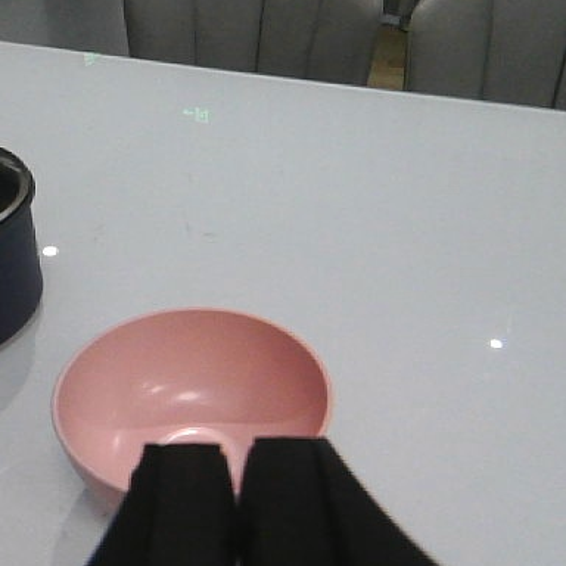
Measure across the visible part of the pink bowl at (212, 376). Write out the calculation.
Real size ≈ 13.3 cm
Edge pixels: (55, 422), (327, 380)
Size in the image = sqrt((327 - 55)^2 + (422 - 380)^2) = 275 px
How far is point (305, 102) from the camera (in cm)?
83.7
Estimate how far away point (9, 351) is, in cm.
47.1
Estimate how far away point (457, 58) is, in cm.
114.5
